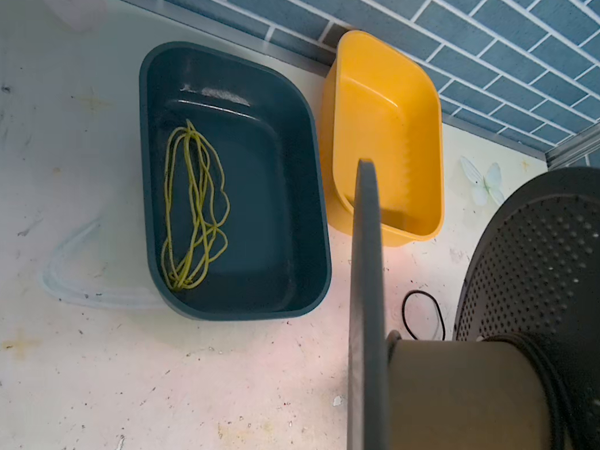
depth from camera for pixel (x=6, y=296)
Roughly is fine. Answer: About 341 millimeters from the camera.
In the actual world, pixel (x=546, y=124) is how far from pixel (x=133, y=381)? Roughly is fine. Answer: That's roughly 793 millimeters.
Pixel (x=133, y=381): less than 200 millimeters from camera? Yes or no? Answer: No.
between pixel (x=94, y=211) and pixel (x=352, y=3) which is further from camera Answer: Pixel (x=352, y=3) is further.
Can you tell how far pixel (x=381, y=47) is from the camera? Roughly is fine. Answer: Around 542 millimeters.
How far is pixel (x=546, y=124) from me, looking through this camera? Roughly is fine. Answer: About 730 millimeters.
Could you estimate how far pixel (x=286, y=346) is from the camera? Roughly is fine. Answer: About 412 millimeters.
